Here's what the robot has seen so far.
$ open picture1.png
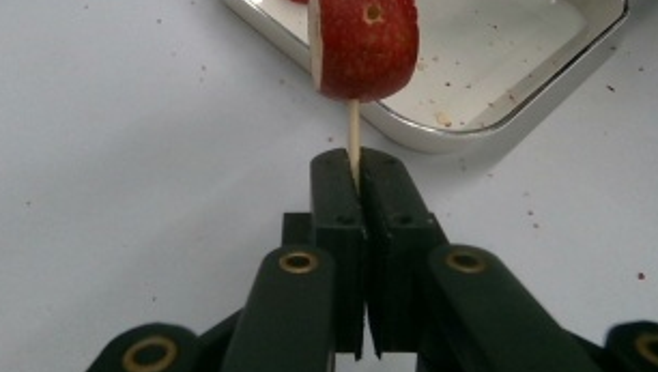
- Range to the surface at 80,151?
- The z-distance from the camera to the surface at 80,151 is 14.9 cm.
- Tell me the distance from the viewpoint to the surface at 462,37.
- The distance from the camera to the surface at 462,37 is 20.3 cm.
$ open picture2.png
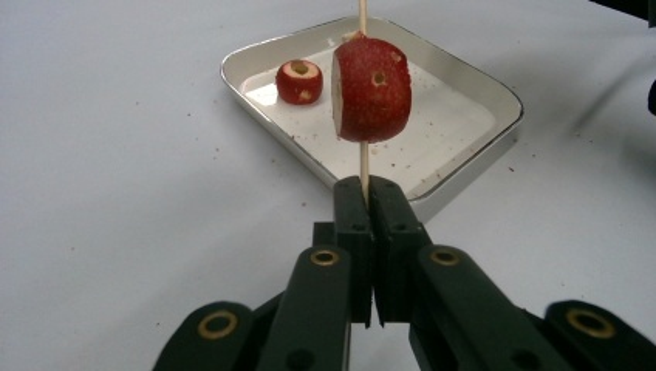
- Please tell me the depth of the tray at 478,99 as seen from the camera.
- From the viewpoint of this photo, the tray at 478,99 is 23.4 cm away.
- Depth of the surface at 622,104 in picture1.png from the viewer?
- The surface at 622,104 in picture1.png appears at a camera distance of 19.7 cm.
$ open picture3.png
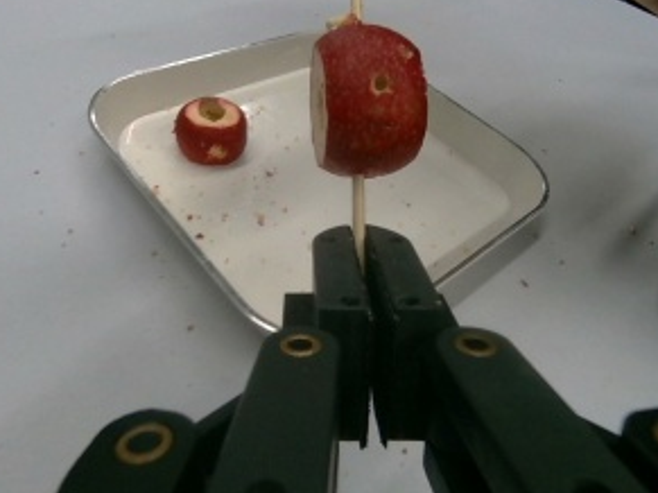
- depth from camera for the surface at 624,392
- The image puts the surface at 624,392 at a depth of 17.0 cm.
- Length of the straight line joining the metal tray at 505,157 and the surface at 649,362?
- In the real scene, the metal tray at 505,157 and the surface at 649,362 are separated by 9.9 cm, point to point.
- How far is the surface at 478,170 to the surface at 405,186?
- The direct distance between the surface at 478,170 and the surface at 405,186 works out to 4.1 cm.
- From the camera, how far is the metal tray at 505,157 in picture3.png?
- The metal tray at 505,157 in picture3.png sits 22.4 cm from the camera.
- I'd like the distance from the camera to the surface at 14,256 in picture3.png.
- The image puts the surface at 14,256 in picture3.png at a depth of 15.7 cm.
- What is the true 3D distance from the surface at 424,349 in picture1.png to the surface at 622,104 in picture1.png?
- The segment joining the surface at 424,349 in picture1.png and the surface at 622,104 in picture1.png has a length of 17.2 cm.
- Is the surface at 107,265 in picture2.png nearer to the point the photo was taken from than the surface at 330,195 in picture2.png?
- yep
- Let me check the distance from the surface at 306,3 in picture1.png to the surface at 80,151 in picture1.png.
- From the surface at 306,3 in picture1.png to the surface at 80,151 in picture1.png it is 11.3 cm.
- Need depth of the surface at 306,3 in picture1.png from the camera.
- From where the picture was taken, the surface at 306,3 in picture1.png is about 20.1 cm away.
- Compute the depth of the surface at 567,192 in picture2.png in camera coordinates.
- Measured from the camera, the surface at 567,192 in picture2.png is 19.2 cm away.
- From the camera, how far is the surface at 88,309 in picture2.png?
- The camera's distance to the surface at 88,309 in picture2.png comes out to 12.3 cm.
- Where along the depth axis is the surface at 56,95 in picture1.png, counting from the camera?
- The range from the camera to the surface at 56,95 in picture1.png is 16.1 cm.
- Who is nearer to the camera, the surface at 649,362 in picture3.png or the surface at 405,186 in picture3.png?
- Weighing the surface at 649,362 in picture3.png against the surface at 405,186 in picture3.png for camera distance, the nearer is the surface at 649,362 in picture3.png.
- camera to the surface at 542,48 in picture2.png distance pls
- The depth of the surface at 542,48 in picture2.png is 31.1 cm.
